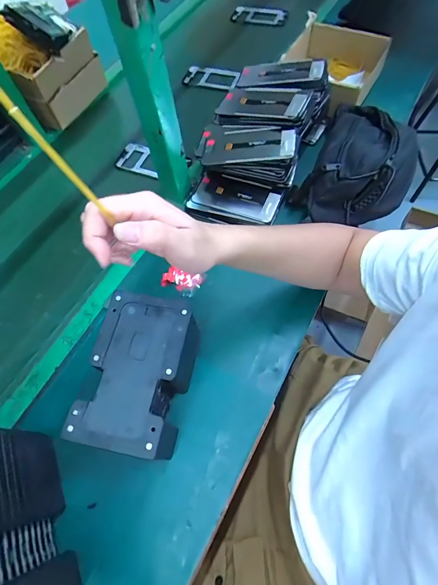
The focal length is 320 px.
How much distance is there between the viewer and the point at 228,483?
410 millimetres

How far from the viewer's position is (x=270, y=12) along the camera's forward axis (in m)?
0.938

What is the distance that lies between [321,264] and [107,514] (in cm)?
42.6

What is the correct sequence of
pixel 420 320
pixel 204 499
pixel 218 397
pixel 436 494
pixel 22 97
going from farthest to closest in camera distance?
pixel 22 97 > pixel 218 397 > pixel 204 499 > pixel 420 320 > pixel 436 494

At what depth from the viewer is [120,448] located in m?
0.355

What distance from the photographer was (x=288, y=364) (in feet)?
1.557

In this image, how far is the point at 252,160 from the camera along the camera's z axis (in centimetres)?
53.8

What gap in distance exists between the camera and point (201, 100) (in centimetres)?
81.1

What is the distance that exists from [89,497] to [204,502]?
14.9cm

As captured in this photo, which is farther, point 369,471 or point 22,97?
point 22,97

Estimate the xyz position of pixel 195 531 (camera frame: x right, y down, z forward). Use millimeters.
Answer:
(-29, 288, 391)

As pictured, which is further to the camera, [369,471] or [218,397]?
[218,397]

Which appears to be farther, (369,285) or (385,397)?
(369,285)

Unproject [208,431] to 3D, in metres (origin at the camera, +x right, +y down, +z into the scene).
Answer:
(-0.015, 0.188, 0.438)

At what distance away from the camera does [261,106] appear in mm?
566

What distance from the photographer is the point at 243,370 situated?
474 millimetres

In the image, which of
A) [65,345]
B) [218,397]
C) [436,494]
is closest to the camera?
[436,494]

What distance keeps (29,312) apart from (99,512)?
33.4 centimetres

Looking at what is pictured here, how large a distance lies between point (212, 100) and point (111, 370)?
0.715 meters

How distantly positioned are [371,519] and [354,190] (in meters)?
0.432

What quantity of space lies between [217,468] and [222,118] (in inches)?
22.52

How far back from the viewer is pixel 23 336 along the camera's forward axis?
544mm

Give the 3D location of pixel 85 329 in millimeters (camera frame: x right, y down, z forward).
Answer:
(-215, 60, 522)
